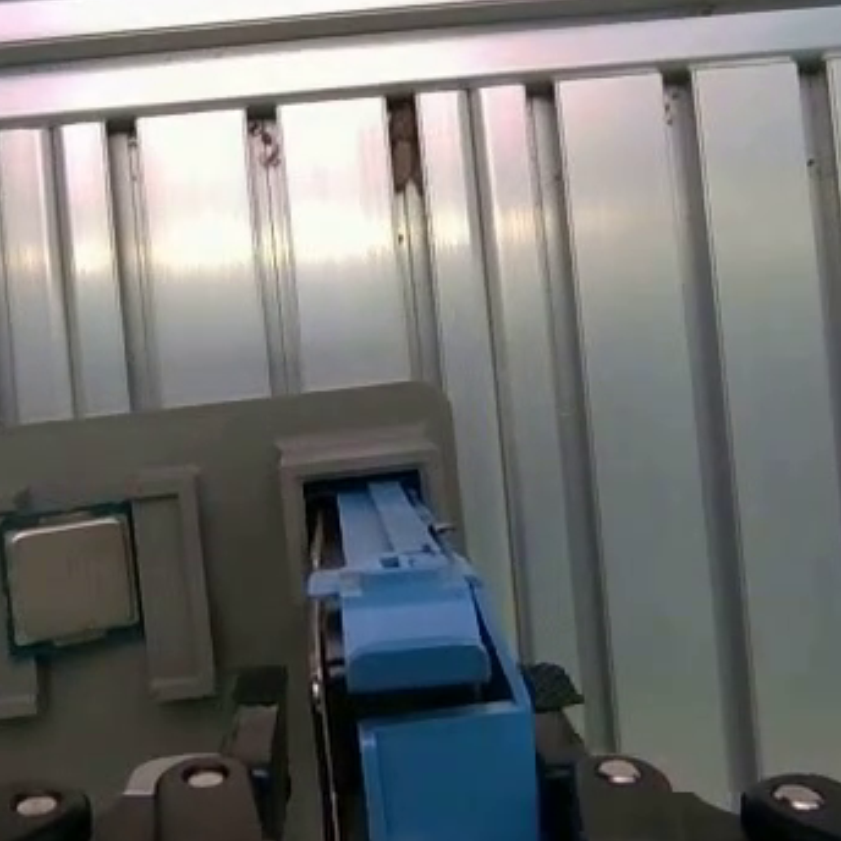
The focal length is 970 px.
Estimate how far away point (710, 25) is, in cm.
27.9
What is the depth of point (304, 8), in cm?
27.5
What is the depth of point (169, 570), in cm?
25.7
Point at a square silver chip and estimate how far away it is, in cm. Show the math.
Position in the image: (72, 568)
Edge pixels: (8, 587), (132, 570)
Span in pixels = √((132 − 8)² + (587 − 570)²) = 125 px
Actual span ≈ 3.2 cm
Depth = focal length × actual span ÷ span in pixels = 970 × 3.2 ÷ 125 = 24.8 cm
